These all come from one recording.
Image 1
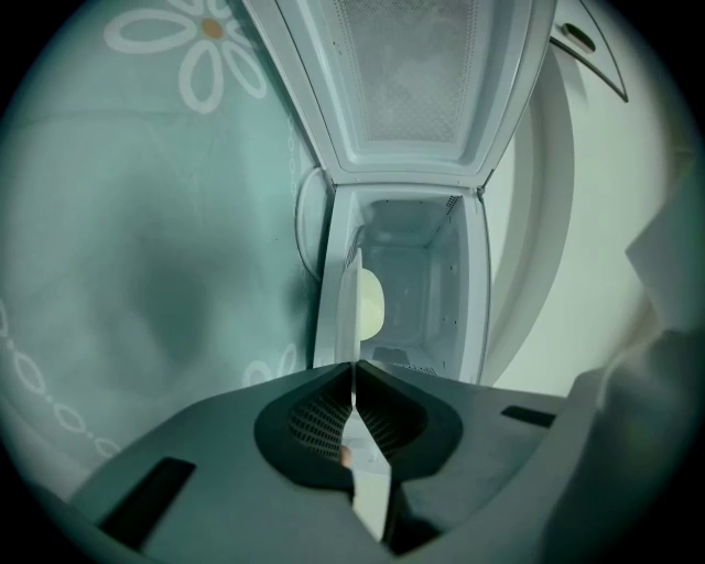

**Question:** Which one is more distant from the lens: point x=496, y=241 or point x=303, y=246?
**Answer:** I'd go with point x=496, y=241.

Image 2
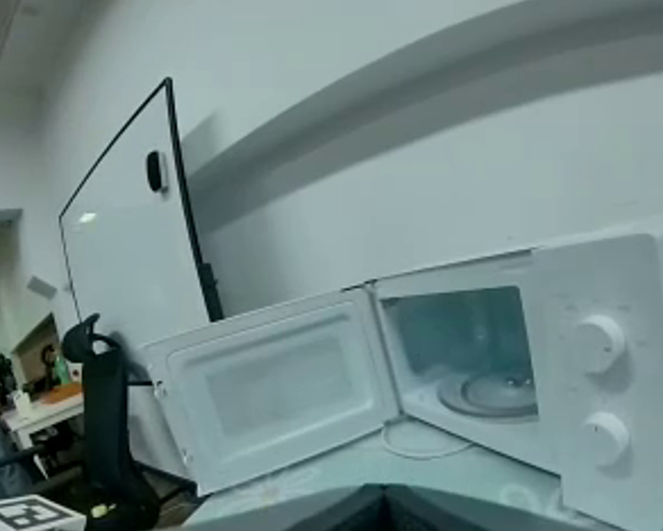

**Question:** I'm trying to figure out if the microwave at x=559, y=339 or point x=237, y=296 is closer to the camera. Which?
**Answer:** the microwave at x=559, y=339

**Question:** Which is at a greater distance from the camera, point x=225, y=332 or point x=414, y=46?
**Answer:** Point x=414, y=46 is farther.

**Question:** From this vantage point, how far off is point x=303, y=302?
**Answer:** I'd estimate 52.6 centimetres.

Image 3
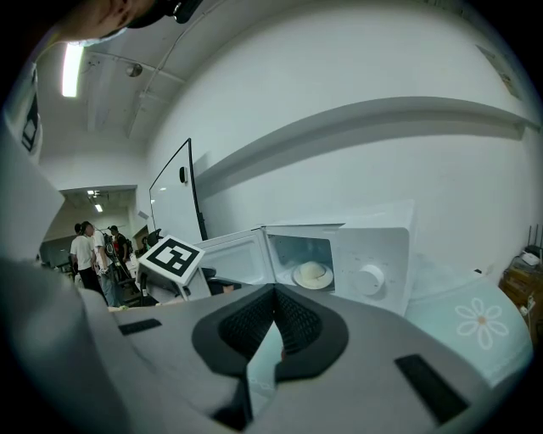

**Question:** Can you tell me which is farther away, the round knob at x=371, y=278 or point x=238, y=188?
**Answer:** Looks like point x=238, y=188.

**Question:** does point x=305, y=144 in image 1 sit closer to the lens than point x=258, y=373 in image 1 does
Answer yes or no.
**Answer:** No

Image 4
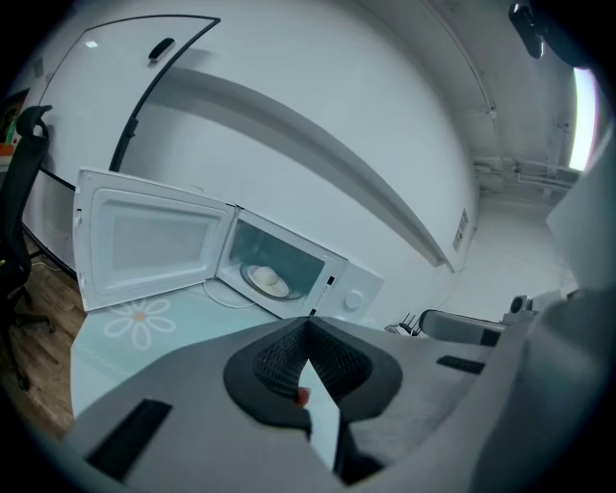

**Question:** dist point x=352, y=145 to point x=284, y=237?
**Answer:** Looks like 64.1 centimetres.

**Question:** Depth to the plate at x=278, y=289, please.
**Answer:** Close to 45.8 centimetres.

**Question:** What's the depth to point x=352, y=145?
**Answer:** Maybe 64.9 centimetres.

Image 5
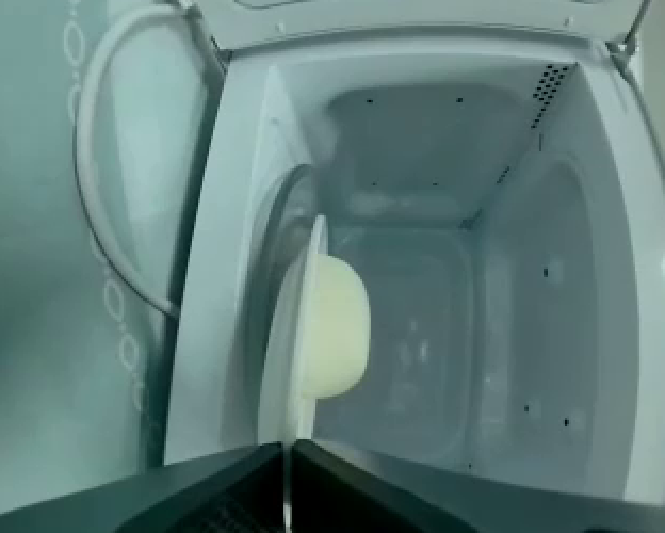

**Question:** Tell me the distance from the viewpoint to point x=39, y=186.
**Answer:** Approximately 8.4 centimetres.

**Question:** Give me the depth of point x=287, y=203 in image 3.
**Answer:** The depth is 81.6 centimetres.

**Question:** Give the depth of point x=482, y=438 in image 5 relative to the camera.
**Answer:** I'd say 31.3 centimetres.

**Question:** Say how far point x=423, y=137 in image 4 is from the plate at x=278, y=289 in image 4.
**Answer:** The distance is about 147.8 centimetres.

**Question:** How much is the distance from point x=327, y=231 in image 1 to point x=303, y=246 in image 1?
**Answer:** That's roughly 8.7 centimetres.

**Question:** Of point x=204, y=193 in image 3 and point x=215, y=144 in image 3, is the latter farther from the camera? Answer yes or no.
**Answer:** No

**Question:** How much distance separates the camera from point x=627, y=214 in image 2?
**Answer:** It's 58.6 centimetres away.

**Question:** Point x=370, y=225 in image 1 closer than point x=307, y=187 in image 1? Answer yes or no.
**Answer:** No

